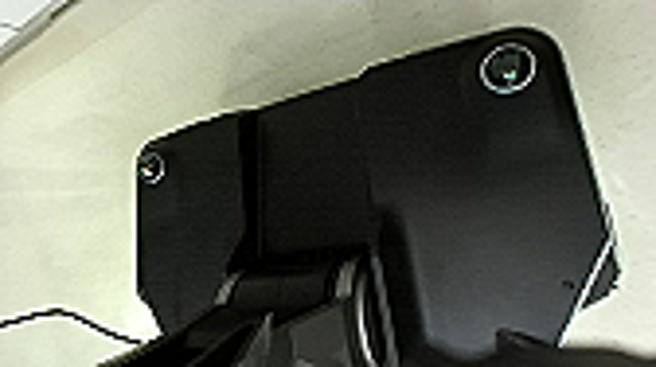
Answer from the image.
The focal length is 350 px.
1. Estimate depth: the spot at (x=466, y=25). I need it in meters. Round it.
0.67 meters
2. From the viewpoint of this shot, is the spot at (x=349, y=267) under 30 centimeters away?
No
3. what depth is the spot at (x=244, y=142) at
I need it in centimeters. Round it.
53 centimeters
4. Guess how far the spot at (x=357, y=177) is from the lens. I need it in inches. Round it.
18 inches
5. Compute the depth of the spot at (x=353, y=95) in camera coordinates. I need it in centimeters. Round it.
50 centimeters
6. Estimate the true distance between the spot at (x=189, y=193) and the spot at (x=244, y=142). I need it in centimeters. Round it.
12 centimeters
